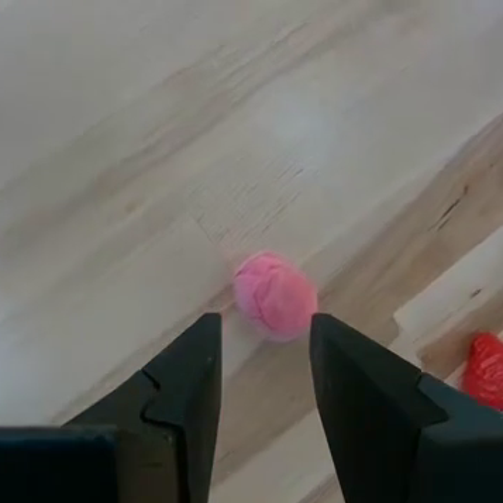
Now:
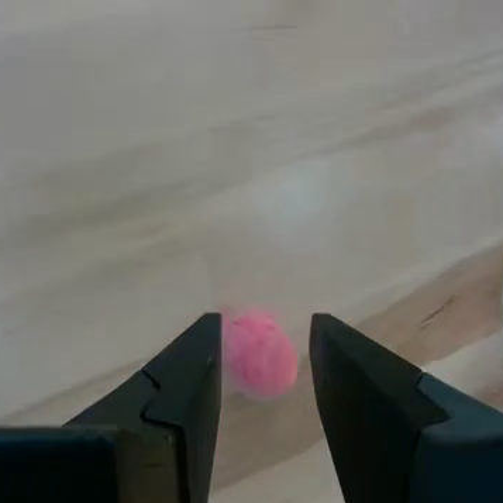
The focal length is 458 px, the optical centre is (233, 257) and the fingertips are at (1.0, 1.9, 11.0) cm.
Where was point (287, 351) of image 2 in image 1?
[302, 285]
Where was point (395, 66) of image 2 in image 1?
out of view
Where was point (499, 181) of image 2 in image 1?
[486, 48]
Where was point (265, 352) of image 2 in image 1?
[281, 294]
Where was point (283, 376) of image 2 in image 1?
[303, 311]
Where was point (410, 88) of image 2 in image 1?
out of view
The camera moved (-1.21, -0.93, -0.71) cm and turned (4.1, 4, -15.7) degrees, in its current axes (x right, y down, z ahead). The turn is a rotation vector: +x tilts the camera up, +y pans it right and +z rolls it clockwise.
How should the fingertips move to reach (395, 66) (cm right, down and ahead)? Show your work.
Same point in image 1: out of view, so can't triangulate
Depth by eye ≈ 19.8 cm
Right of the camera = (x − centre x) × depth ÷ focal length = (395 − 233) × 19.8 ÷ 458 = 7.0 cm
Down from the camera = (y − centre y) × depth ÷ focal length = (66 − 257) × 19.8 ÷ 458 = -8.3 cm
From the fingertips = (right, down, depth) − fingertips = (7.0, -8.3, 19.8) − (1.0, 1.9, 11.0) = (6.0, -10.2, 8.8) cm
Between the fingers? no
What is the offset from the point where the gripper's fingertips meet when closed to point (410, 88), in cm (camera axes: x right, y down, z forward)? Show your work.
Same point in image 1: out of view, so can't triangulate
Depth by eye ≈ 20.1 cm
Right of the camera ≈ 7.9 cm
Down from the camera ≈ -7.5 cm
From the fingertips = (right, down, depth) − fingertips = (7.9, -7.5, 20.1) − (1.0, 1.9, 11.0) = (6.9, -9.4, 9.1) cm
Between the fingers? no
